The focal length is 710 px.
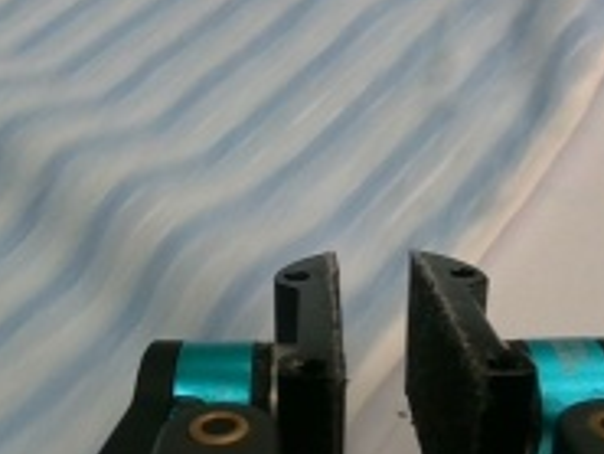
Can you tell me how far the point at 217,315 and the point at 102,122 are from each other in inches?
2.71

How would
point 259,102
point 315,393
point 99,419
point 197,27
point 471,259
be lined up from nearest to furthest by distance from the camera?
point 315,393 < point 99,419 < point 471,259 < point 259,102 < point 197,27

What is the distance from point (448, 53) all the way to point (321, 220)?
7.0 cm

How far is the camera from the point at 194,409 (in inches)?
2.75

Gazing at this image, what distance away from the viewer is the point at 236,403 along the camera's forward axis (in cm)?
7.1

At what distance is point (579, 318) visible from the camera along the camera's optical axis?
0.146m

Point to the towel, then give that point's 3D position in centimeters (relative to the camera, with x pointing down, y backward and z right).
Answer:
(14, 145), at (-2.1, -18.3, -7.3)

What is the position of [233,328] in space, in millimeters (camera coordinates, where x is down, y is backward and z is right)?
(21, -146, -14)

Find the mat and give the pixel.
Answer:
[106,138]

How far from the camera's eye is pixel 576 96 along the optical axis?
7.45 inches

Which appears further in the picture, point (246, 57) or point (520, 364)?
point (246, 57)

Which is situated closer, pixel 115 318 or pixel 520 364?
pixel 520 364

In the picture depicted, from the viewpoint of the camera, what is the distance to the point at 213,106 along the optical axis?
190mm

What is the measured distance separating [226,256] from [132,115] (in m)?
0.054

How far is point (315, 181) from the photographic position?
6.78 inches

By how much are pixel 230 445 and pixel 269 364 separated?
1.8cm

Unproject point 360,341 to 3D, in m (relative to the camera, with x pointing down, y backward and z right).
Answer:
(0.024, -0.144, 0.012)

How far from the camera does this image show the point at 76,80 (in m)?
0.198

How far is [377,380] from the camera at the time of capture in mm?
138
